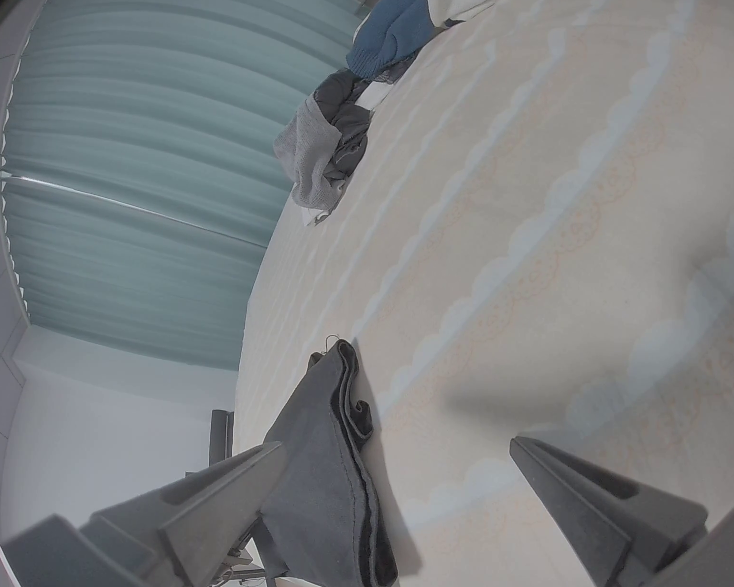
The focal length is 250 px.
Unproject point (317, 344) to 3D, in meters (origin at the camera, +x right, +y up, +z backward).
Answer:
(-0.062, -0.061, -0.298)

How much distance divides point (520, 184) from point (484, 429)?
12.8cm

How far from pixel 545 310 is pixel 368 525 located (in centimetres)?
15.9

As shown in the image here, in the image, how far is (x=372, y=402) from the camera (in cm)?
17.2

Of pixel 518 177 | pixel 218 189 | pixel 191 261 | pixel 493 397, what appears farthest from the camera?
pixel 191 261

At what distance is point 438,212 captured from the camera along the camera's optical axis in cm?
16.9

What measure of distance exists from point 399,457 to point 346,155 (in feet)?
1.266

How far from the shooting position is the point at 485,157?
143 millimetres

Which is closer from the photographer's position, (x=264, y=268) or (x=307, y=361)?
(x=307, y=361)

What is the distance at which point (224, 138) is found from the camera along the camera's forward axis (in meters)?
1.218

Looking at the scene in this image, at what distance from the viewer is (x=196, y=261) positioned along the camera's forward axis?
163.5 centimetres

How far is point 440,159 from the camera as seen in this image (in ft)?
0.602

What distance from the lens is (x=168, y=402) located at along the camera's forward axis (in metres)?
1.899

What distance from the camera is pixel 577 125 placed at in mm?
89

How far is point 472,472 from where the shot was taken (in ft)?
0.296

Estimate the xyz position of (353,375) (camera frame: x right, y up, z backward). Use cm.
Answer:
(-1.1, -6.5, -19.3)

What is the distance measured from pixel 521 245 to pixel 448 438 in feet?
0.342

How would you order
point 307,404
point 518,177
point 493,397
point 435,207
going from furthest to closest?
point 307,404, point 435,207, point 518,177, point 493,397

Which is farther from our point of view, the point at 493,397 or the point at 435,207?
the point at 435,207

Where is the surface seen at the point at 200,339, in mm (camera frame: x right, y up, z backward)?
(-1593, -401, -2109)

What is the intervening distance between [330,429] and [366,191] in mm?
261

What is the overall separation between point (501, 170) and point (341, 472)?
0.226 meters

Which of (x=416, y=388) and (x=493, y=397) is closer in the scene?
(x=493, y=397)
